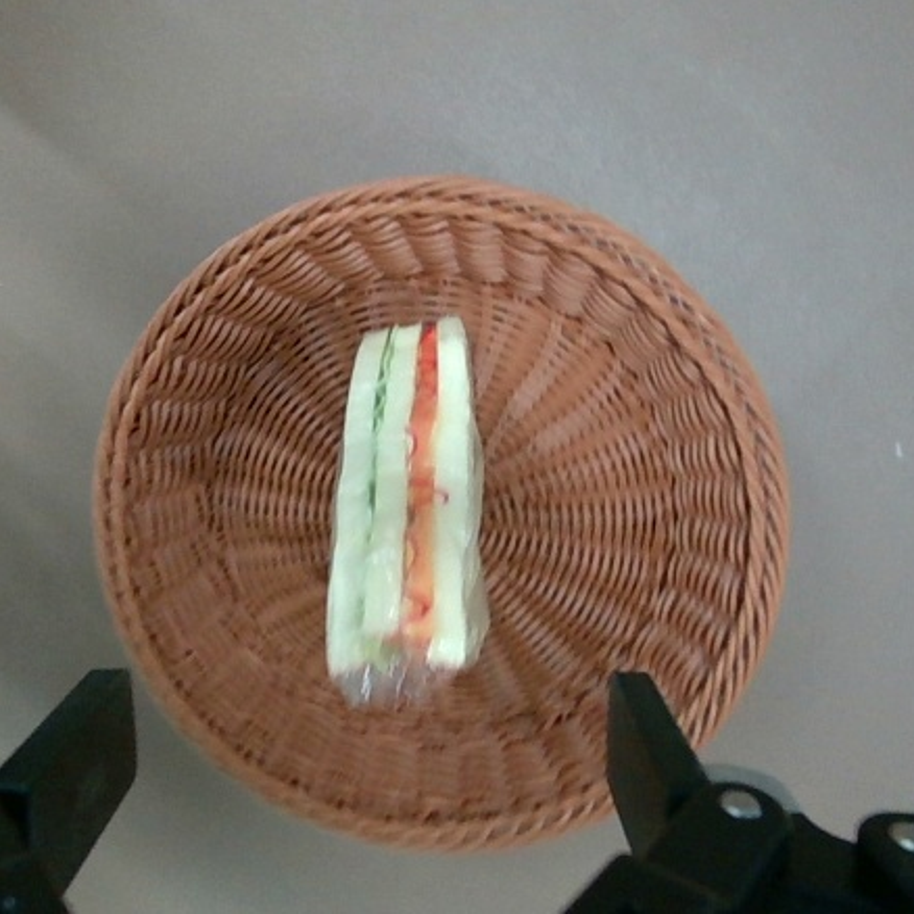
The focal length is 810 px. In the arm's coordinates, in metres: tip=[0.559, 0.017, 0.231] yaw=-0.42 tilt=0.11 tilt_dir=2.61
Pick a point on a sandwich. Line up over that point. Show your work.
Sandwich: pixel (407, 526)
Where the gripper would land: (440, 514)
Offset right in the picture: about -0.011 m
Offset up in the picture: about -0.004 m
Picture right, in the arm's axes = (cos(yaw), sin(yaw)) = (cos(-0.42), sin(-0.42)) = (0.913, -0.408)
Picture up, in the arm's axes = (-sin(yaw), cos(yaw)) = (0.408, 0.913)
Move = offset right * picture right + offset up * picture up = -0.011 * (0.913, -0.408) + (-0.004) * (0.408, 0.913) = (-0.012, 0.001) m
Goal = tip + move = (0.559, 0.017) + (-0.012, 0.001) = (0.547, 0.018) m
Length of the move = sqrt((-0.012)^2 + 0.001^2) = 0.012 m
Lined up to begin with (within 0.02 m)? 0.012 < 0.02, so yes
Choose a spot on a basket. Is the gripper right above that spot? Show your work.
Basket: pixel (641, 478)
Where the gripper would land: (440, 514)
Offset right in the picture: about 0.083 m
Offset up in the picture: about -0.006 m, after correcting for the viewing angle (in raw pixels, the point is above the landing spot)
Picture right, in the arm's axes = (cos(yaw), sin(yaw)) = (cos(-0.42), sin(-0.42)) = (0.913, -0.408)
Picture up, in the arm's axes = (-sin(yaw), cos(yaw)) = (0.408, 0.913)
Move = offset right * picture right + offset up * picture up = 0.083 * (0.913, -0.408) + (-0.006) * (0.408, 0.913) = (0.073, -0.039) m
Goal = tip + move = (0.559, 0.017) + (0.073, -0.039) = (0.632, -0.022) m
Length of the move = sqrt(0.073^2 + (-0.039)^2) = 0.083 m
Lined up (within 0.02 m)? 0.083 >= 0.02, so no
